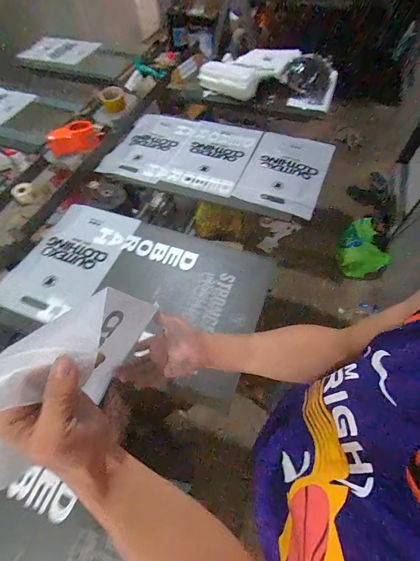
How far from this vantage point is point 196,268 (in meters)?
0.759

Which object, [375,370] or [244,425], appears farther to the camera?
[244,425]

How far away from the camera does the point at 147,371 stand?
49.1cm

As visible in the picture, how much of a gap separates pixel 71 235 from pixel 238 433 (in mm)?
681

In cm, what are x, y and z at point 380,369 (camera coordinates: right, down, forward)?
(15.7, 8.2, 26.2)

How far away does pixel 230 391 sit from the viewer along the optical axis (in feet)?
1.588

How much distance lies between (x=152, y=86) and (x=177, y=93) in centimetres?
12.1

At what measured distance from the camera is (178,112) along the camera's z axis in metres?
1.352

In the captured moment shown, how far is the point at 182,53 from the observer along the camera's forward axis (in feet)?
4.303

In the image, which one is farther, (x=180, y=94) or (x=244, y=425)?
(x=180, y=94)

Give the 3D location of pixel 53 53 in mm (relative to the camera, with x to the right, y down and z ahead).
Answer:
(-762, -1105, 1395)

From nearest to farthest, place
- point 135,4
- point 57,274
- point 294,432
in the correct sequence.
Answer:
1. point 294,432
2. point 57,274
3. point 135,4

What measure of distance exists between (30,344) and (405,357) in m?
0.327

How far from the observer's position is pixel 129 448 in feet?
1.378

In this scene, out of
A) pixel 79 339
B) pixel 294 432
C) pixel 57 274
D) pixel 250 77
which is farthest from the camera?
pixel 250 77

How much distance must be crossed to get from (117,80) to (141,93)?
0.343ft

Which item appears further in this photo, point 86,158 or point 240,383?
point 86,158

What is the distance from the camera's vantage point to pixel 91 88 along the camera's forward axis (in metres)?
1.378

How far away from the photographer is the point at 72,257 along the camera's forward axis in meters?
0.782

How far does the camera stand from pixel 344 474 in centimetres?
28.4

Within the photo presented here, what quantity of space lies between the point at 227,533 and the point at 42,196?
0.982 meters

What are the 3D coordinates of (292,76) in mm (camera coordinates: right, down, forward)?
(335, -826, 1157)

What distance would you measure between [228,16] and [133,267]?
2.402 m
